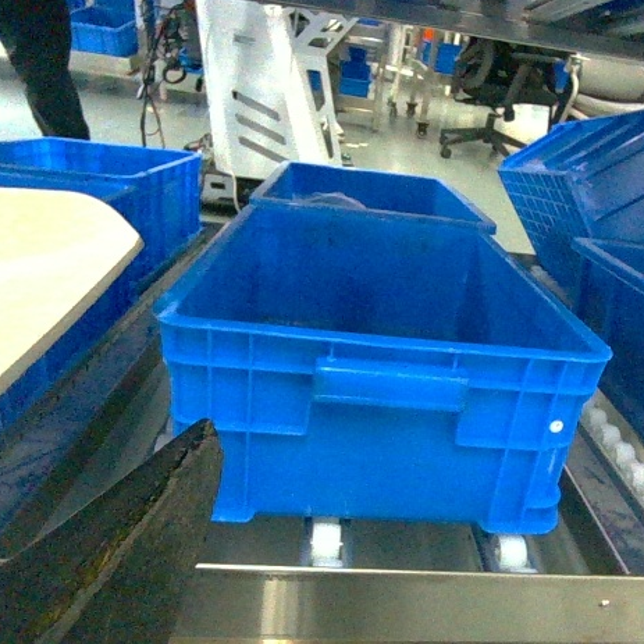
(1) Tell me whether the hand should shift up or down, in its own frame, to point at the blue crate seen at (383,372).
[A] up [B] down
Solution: [B]
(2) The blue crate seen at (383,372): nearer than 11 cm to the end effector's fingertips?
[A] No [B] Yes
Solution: [A]
